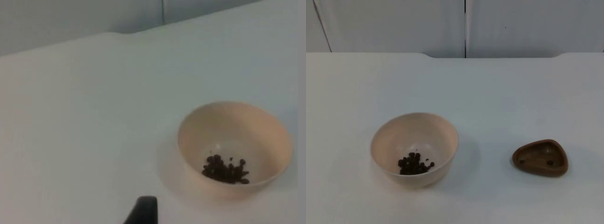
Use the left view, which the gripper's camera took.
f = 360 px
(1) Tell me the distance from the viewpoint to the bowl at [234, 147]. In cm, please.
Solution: Around 54.0 centimeters.
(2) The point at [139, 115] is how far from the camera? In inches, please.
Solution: It's 23.6 inches away.
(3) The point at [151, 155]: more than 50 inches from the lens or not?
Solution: no
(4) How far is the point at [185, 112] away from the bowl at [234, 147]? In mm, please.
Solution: Close to 106 millimeters.
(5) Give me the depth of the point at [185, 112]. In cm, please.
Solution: Depth: 60.0 centimeters.
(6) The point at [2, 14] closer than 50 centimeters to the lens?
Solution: no
